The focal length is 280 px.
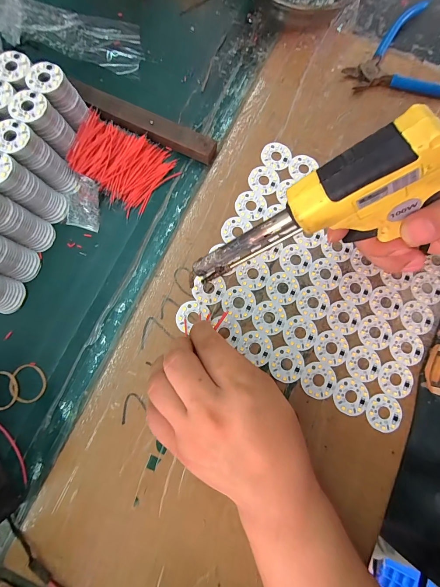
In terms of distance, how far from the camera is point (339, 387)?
0.245 m

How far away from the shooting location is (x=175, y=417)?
0.177 metres

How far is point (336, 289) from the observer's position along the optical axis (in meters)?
0.262

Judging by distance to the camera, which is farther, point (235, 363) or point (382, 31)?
point (382, 31)

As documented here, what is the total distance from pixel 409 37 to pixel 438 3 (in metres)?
0.074

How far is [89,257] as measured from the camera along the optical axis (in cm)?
26.5

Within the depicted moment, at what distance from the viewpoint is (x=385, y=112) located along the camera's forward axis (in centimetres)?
30.1

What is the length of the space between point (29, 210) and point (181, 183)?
14.1 cm

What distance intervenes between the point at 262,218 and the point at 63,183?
0.639ft

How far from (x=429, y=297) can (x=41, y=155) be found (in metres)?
0.374

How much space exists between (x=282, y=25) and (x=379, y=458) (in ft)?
1.474

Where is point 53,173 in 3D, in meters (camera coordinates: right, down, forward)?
(-0.154, -0.111, 0.259)

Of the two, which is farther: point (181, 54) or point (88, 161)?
point (181, 54)

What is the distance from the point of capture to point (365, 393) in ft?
0.802

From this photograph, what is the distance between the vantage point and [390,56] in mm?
318

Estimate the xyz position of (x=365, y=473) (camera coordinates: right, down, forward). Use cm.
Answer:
(12.2, 15.1, 23.5)

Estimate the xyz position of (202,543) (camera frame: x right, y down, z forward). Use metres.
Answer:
(-0.014, 0.196, 0.220)

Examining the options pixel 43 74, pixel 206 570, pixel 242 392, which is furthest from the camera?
pixel 43 74

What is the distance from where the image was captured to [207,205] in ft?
0.896

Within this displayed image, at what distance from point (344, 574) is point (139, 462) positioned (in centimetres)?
15.7

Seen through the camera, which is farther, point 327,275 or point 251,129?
point 251,129

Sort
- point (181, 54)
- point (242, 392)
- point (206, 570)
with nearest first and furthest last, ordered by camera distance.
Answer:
1. point (242, 392)
2. point (206, 570)
3. point (181, 54)

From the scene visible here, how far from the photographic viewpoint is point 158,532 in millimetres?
219
